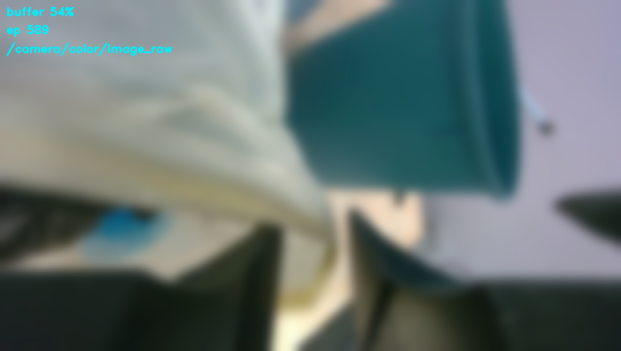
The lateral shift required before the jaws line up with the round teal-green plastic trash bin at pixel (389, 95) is 66 mm to the right.
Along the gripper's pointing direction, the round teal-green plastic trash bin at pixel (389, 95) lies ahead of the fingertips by 156 mm.
